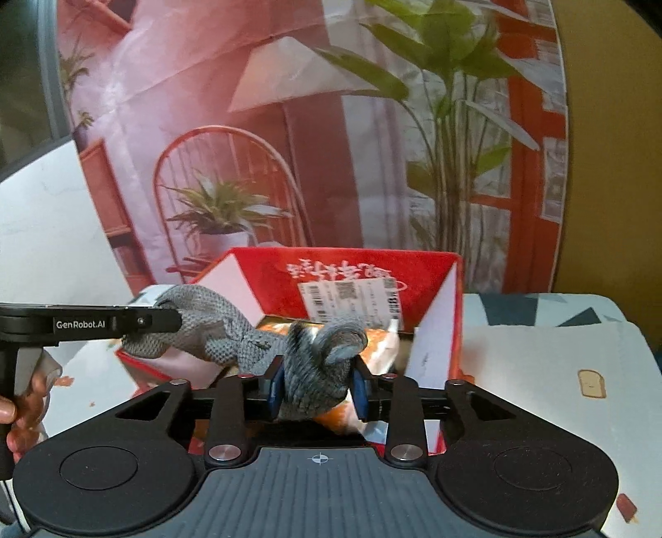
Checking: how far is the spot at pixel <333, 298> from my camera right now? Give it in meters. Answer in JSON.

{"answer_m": 0.395}

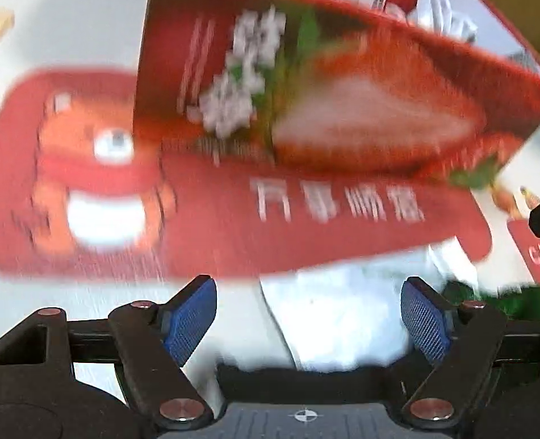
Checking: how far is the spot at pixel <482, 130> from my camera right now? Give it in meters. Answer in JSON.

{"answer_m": 0.286}

